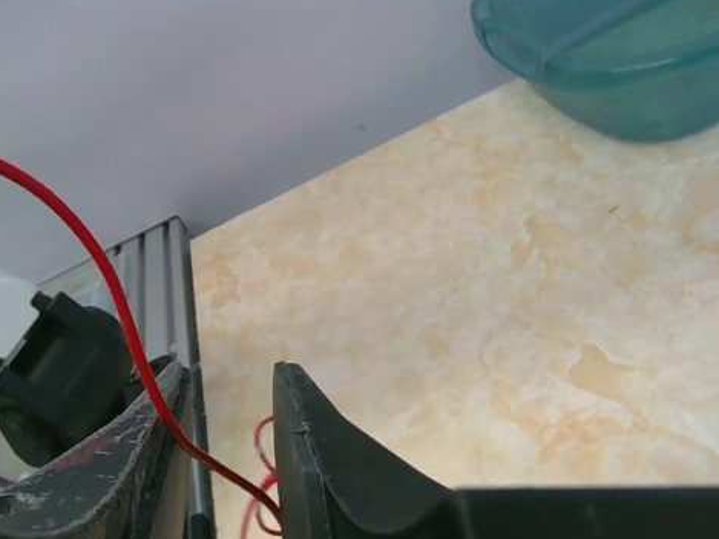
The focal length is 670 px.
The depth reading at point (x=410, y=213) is 556 mm.
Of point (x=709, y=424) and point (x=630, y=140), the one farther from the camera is point (x=630, y=140).
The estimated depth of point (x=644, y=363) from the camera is 389 mm.
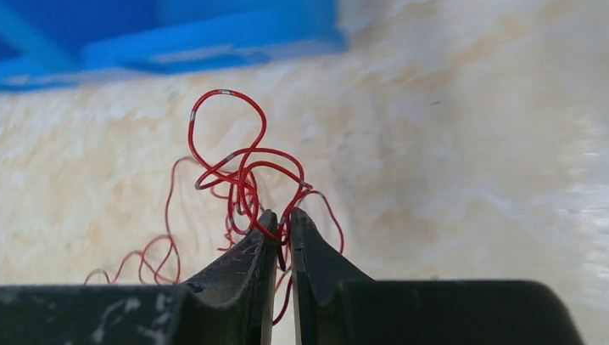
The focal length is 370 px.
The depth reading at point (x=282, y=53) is 195 mm.
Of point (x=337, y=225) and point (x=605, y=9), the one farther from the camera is point (x=337, y=225).
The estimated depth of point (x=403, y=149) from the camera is 180 mm.
